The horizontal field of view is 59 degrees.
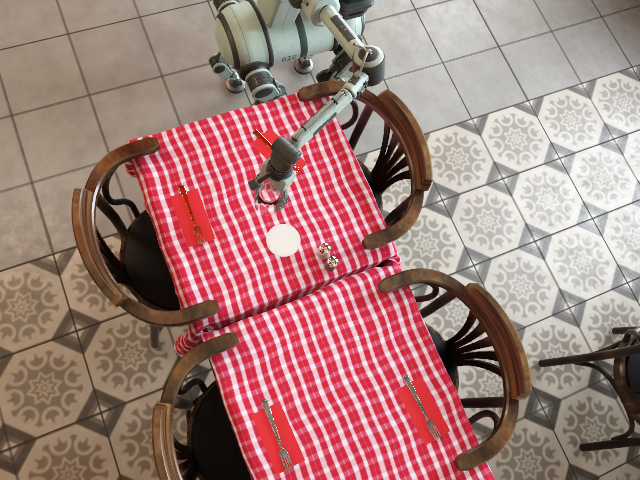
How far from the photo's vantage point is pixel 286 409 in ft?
5.196

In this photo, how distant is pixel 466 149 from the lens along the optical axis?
274.2cm

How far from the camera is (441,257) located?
255.8cm

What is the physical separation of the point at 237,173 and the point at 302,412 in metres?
0.740

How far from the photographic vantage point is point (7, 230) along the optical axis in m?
2.325

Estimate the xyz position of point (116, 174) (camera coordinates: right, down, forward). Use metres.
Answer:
(-0.877, -0.282, 2.460)

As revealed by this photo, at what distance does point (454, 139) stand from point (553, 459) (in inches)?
58.27

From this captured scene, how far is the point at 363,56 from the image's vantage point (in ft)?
4.841

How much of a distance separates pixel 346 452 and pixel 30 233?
62.70 inches

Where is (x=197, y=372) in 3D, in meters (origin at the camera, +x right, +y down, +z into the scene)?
(-0.486, 0.526, 2.266)

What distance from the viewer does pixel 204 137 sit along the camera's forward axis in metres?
1.790

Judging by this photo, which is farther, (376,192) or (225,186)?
(376,192)

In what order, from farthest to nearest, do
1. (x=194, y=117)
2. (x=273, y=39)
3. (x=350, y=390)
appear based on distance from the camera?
(x=194, y=117) > (x=273, y=39) > (x=350, y=390)

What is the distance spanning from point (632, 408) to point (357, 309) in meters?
1.105

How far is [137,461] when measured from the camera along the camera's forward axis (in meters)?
2.141

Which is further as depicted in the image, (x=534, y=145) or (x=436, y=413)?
(x=534, y=145)

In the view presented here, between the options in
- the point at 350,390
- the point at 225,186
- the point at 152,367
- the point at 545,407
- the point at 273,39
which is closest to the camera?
the point at 350,390

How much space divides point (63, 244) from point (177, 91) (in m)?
0.852

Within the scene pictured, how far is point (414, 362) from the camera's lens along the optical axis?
1673 mm

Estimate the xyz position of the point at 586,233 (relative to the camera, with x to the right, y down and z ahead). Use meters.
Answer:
(1.260, -0.031, 2.698)

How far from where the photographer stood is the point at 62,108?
2515 mm

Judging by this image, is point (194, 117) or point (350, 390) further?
point (194, 117)

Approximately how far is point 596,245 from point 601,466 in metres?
0.977
